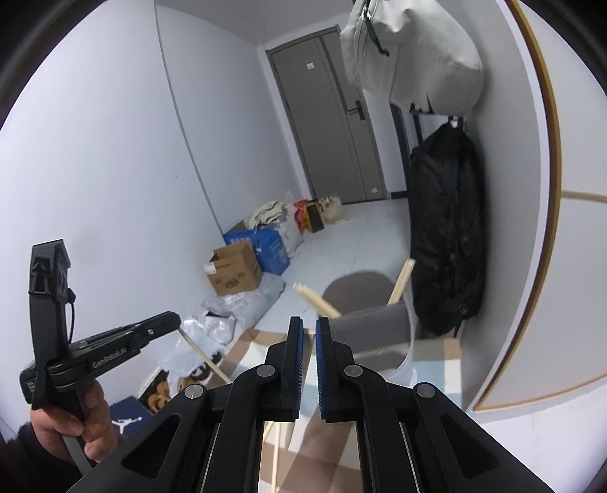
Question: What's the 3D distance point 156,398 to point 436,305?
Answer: 1.12 meters

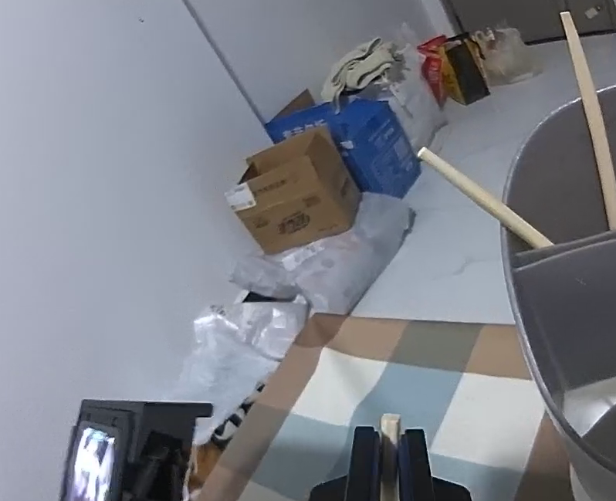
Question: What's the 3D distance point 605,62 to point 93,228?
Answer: 1.84 meters

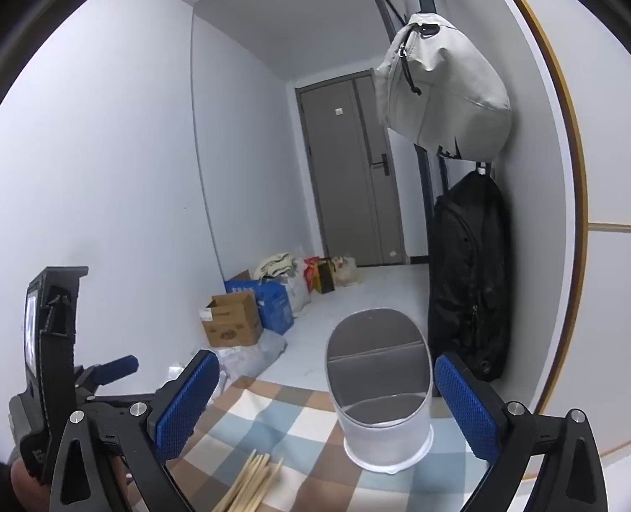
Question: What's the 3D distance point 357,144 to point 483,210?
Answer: 2.22 meters

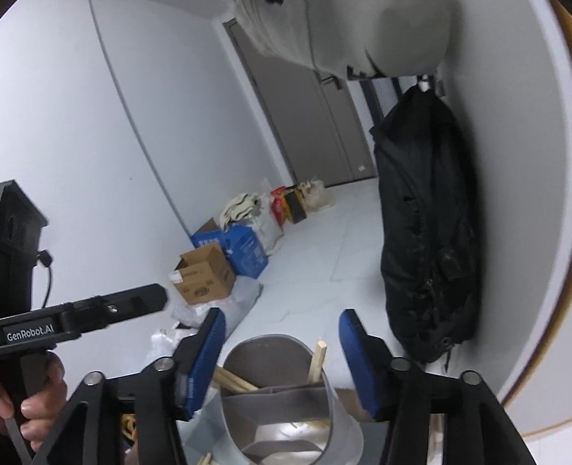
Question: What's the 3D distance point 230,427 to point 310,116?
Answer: 2.40 meters

